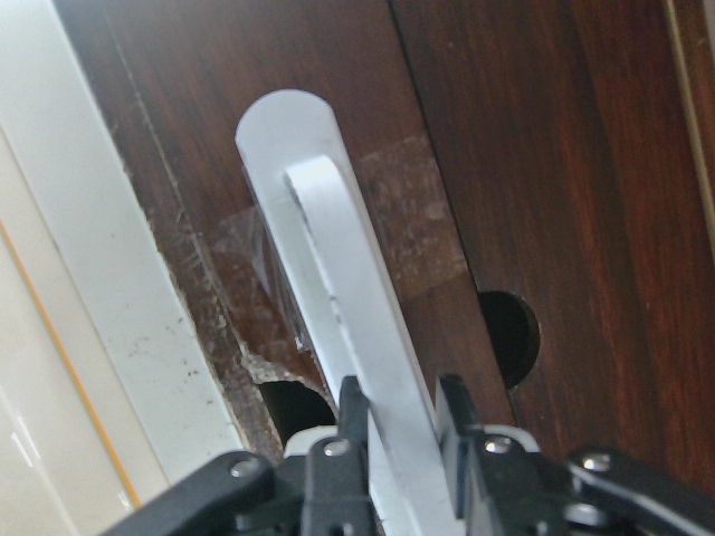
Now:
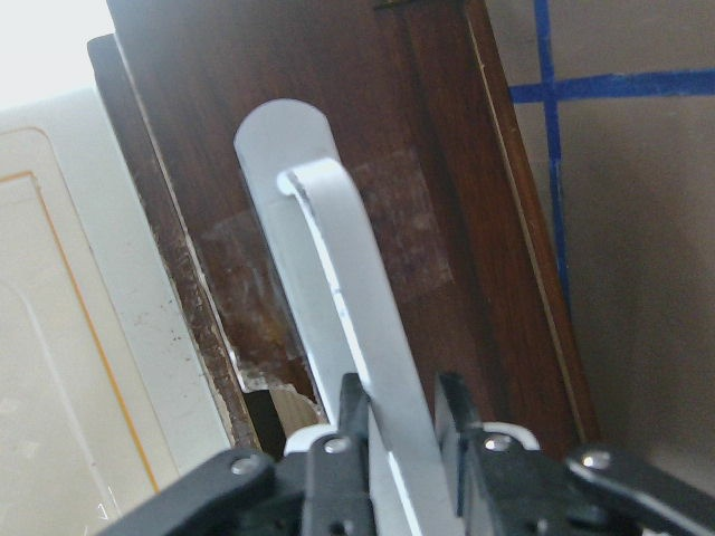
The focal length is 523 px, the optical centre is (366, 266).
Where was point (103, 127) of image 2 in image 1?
[60, 53]
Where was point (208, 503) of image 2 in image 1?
on the gripper
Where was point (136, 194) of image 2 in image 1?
[119, 160]
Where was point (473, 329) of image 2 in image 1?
[621, 349]
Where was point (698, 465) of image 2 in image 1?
out of view
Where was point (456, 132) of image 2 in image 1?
[612, 46]
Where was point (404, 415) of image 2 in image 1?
moved
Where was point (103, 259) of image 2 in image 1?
[76, 261]
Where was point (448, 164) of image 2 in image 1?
[598, 99]
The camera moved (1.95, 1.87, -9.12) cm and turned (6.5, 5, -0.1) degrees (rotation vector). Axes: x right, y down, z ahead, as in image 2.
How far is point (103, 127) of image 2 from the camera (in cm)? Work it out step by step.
Match in image 1: (60, 53)
Lens distortion: small
Corrected for the turn = (60, 53) rotated by (-6.5, -5, 0.1) degrees = (10, 109)
Parallax in x = 10 - 103 = -93 px
Pixels from centre = 10 - 366 = -356 px
Depth = (focal length × move right - pixels from centre × move ahead) / parallax = (523 × 1.95 - (-356) × (-9.12)) / (-93) = (1019.85 - 3246.72) / (-93) = -2226.87 / (-93) = 23.9 cm
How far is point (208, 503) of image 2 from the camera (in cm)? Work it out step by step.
Match in image 1: it moves with the camera, so can't triangulate
Depth ≈ 9.1 cm
